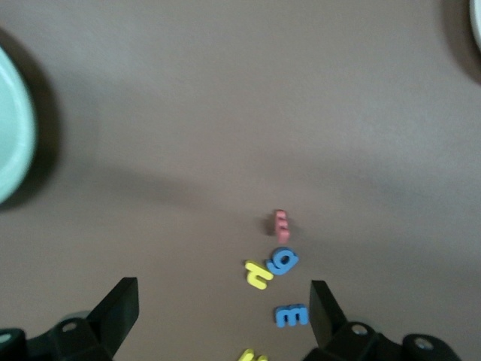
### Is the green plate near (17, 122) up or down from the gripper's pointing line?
up

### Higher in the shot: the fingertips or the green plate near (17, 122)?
the green plate near (17, 122)

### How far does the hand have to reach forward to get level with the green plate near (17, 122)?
12.5 centimeters

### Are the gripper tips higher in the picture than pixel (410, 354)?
yes

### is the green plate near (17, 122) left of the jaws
yes

